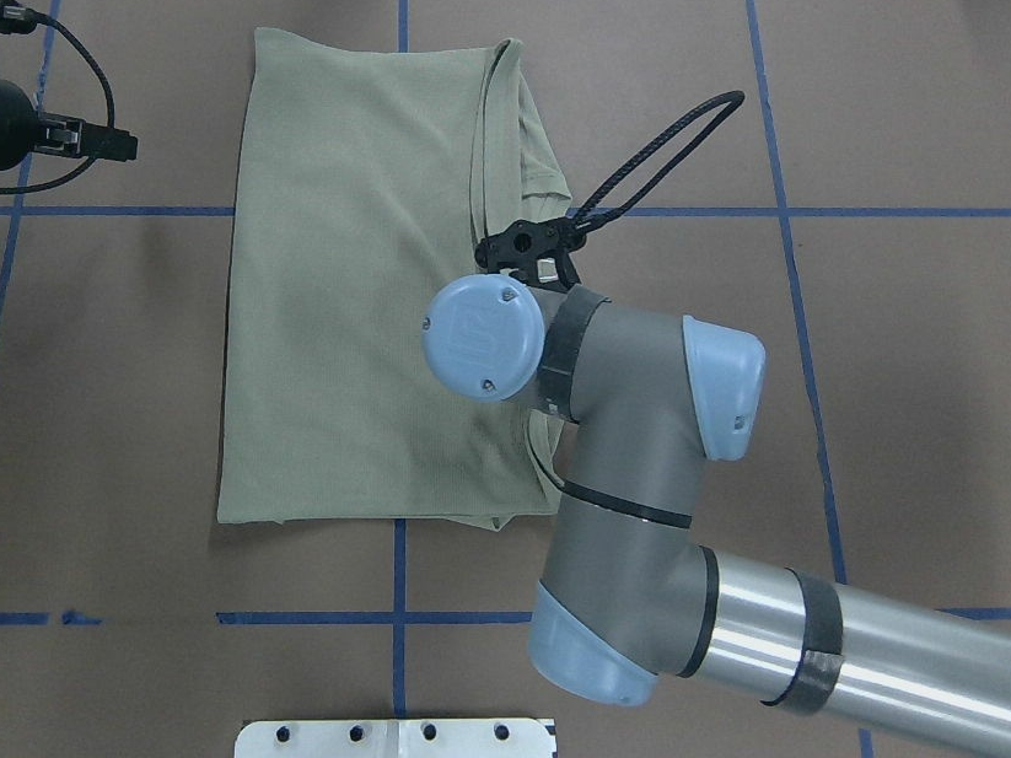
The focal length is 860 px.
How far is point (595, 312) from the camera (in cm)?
51.1
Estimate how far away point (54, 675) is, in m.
0.739
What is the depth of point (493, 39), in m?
0.972
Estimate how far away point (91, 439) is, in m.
0.814
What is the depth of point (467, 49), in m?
0.958
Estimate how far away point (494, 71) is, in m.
0.935
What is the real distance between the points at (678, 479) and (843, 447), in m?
0.424
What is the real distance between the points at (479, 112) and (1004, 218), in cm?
56.1
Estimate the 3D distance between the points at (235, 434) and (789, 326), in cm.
55.1
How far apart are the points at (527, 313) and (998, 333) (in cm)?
62.8
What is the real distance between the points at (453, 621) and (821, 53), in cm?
74.1
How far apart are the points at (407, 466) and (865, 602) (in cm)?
40.3
